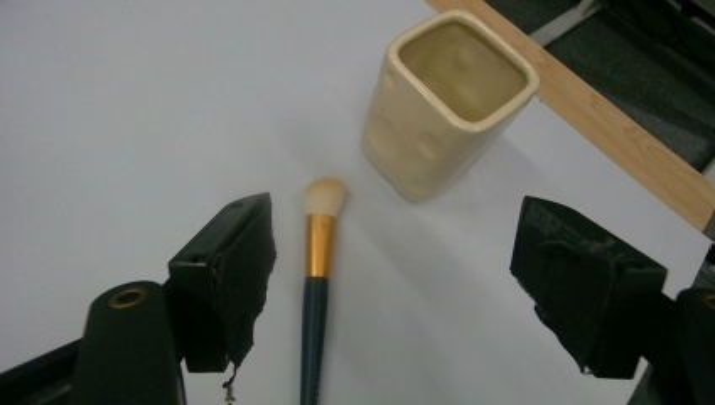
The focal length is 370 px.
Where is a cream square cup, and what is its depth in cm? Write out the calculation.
Location: (457, 83)
Edge pixels: (374, 165), (494, 34)
Size in the image = √((494 − 374)² + (165 − 34)²) = 178 px
Real size ≈ 12.4 cm
Depth = focal length × real size ÷ size in the image = 370 × 12.4 ÷ 178 = 25.8 cm
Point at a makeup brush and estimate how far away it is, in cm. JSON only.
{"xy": [326, 191], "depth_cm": 27.2}
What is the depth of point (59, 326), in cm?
22.6
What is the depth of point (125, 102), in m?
0.299
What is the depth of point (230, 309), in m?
0.072
